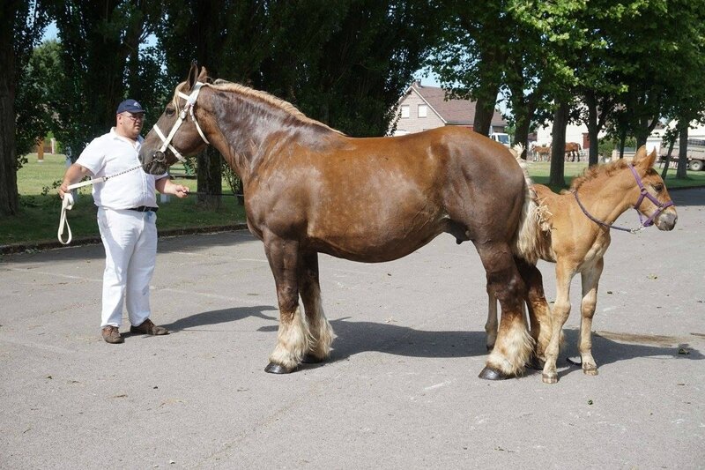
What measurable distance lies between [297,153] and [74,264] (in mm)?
6428

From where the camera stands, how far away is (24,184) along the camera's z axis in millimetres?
23375

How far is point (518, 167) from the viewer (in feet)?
17.8

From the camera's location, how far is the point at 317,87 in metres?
19.5

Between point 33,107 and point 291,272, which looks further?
point 33,107

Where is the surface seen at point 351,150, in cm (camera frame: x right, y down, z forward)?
(-1, -65, 563)

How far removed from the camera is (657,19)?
23.9 m

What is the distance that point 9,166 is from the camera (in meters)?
13.8

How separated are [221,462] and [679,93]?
29.5 meters

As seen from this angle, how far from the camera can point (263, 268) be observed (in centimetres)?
1079

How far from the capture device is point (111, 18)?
14008 mm

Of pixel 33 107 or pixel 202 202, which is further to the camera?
pixel 202 202

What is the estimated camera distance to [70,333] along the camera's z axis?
6.89 meters

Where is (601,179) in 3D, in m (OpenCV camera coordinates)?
(1.92, -0.43, 5.64)

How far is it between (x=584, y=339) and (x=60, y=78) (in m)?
12.8

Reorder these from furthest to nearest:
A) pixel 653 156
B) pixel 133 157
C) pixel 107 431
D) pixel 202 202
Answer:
1. pixel 202 202
2. pixel 133 157
3. pixel 653 156
4. pixel 107 431

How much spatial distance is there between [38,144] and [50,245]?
4.79 m

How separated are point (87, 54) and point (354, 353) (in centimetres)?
1118

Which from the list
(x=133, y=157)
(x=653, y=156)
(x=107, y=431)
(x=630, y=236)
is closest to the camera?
(x=107, y=431)

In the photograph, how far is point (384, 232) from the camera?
5469mm

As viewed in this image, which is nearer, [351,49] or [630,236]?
[630,236]

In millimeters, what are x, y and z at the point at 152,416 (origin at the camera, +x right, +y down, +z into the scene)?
(-1292, 1175, 4734)

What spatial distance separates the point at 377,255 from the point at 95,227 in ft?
32.7
